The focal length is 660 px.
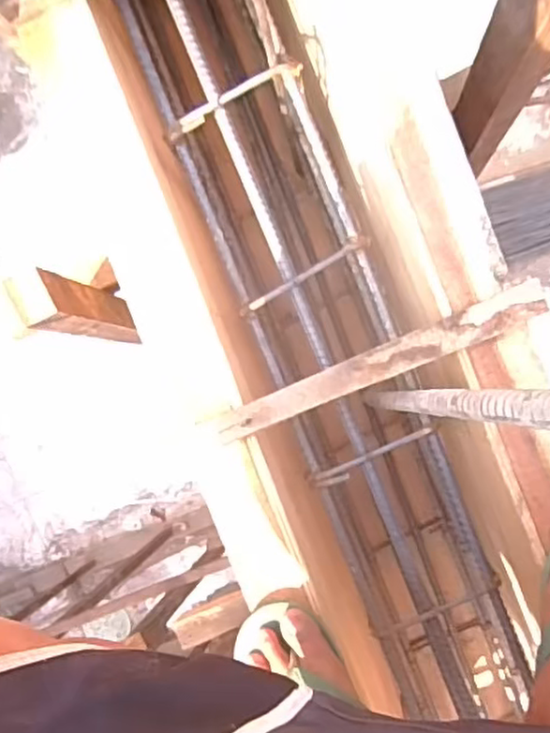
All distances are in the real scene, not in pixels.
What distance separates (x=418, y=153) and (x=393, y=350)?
0.575 feet

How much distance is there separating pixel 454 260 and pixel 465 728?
384mm

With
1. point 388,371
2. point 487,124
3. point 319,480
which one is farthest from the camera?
point 487,124

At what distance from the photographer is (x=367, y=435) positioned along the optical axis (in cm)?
96.7

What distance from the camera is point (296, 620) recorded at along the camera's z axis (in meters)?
0.59

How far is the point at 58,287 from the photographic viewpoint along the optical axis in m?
0.84

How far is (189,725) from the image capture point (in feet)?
1.12

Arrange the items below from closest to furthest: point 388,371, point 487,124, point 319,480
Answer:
point 388,371, point 319,480, point 487,124

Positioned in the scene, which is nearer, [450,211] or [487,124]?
[450,211]

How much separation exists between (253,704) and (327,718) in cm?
5.0

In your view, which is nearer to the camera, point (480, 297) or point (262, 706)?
point (262, 706)

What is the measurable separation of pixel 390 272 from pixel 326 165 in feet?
0.73

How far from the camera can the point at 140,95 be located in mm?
745

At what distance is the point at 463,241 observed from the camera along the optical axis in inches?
23.54

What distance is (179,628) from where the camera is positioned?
3.442 feet

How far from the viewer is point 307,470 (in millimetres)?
675

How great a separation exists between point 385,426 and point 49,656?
707mm

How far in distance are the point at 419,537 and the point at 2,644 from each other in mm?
736

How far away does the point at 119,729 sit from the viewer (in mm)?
323

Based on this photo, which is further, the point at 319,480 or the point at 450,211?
the point at 319,480

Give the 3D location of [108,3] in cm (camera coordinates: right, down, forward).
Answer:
(-17.0, -36.6, 71.9)

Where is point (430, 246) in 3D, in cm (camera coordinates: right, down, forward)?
(14.1, -10.5, 60.6)

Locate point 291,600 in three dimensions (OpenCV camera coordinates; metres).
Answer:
(0.017, 0.229, 0.621)
